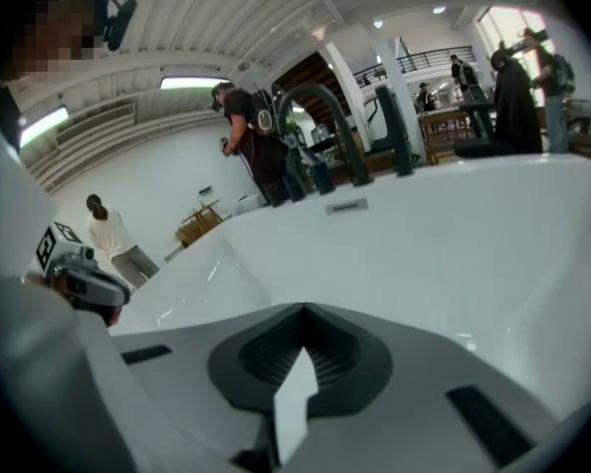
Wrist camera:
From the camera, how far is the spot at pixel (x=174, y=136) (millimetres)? 2201
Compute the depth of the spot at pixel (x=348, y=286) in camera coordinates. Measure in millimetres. 443
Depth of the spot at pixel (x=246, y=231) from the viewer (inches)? 25.4
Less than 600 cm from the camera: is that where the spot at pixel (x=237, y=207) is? Yes.
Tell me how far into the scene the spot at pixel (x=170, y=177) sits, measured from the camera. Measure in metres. 2.256
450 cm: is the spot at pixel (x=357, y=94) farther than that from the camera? No.
